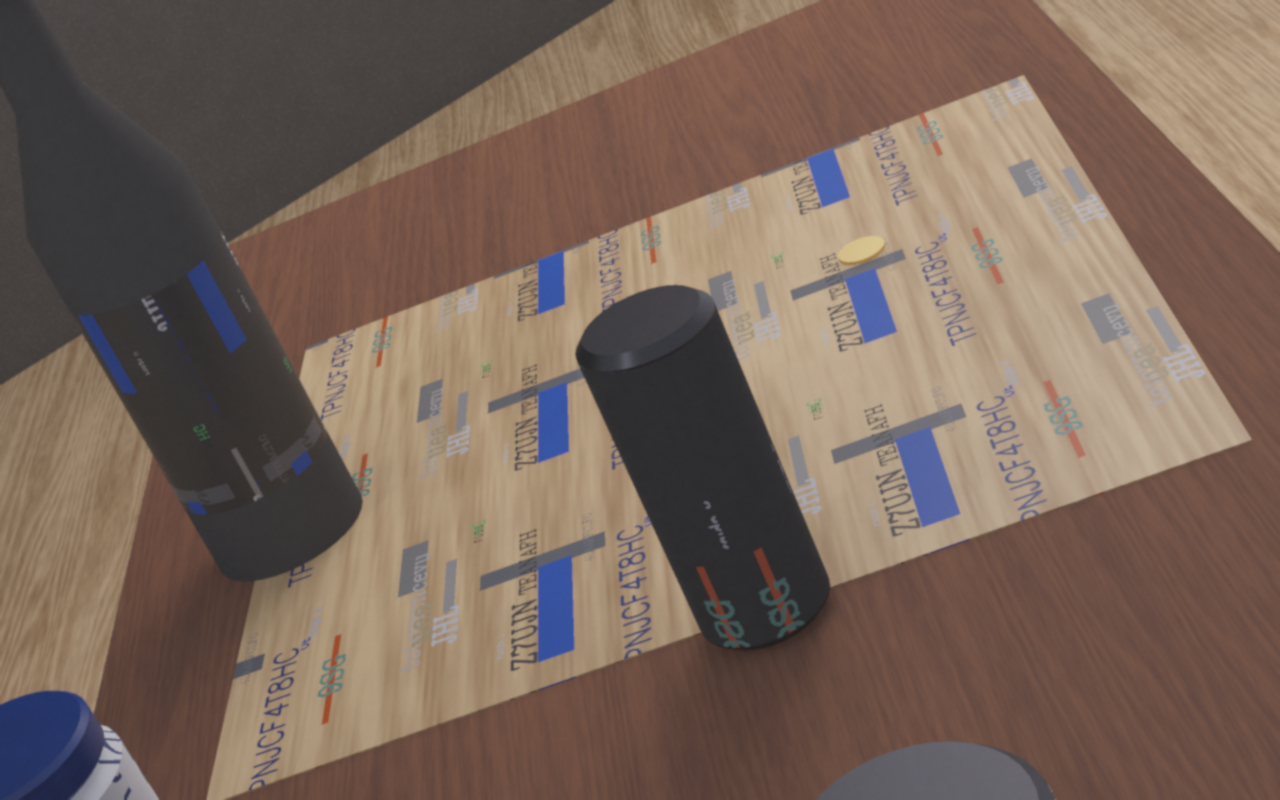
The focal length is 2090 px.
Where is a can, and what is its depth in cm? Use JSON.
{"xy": [704, 466], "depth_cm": 73.7}
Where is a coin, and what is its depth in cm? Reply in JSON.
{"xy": [861, 250], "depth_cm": 102.6}
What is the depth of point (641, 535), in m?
0.881
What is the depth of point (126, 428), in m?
2.848
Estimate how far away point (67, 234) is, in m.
0.892
